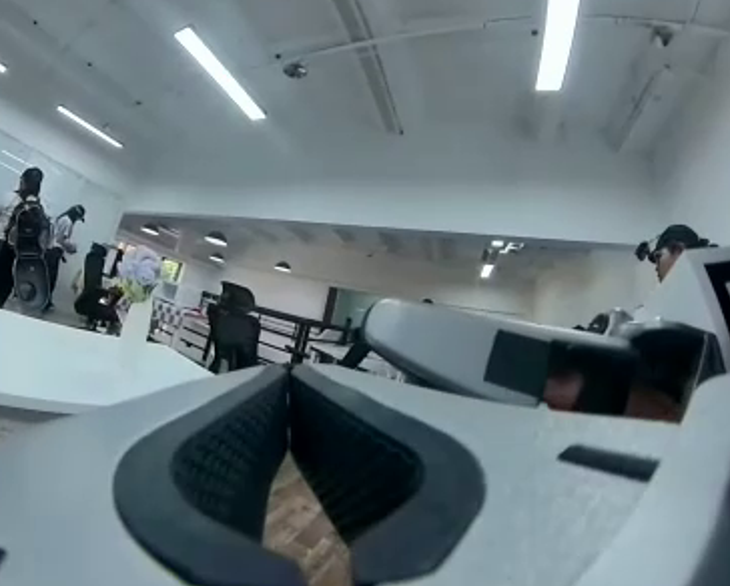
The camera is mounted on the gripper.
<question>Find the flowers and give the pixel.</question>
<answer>(x=139, y=267)</answer>
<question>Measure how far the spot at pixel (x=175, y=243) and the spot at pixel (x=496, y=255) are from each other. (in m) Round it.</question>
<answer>about 6.7 m</answer>
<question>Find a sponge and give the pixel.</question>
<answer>There isn't a sponge in this view.</answer>
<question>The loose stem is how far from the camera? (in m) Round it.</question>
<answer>I can't find the loose stem in this picture.</answer>
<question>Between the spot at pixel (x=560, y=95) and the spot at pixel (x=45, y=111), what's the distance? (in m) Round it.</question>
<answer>about 7.3 m</answer>
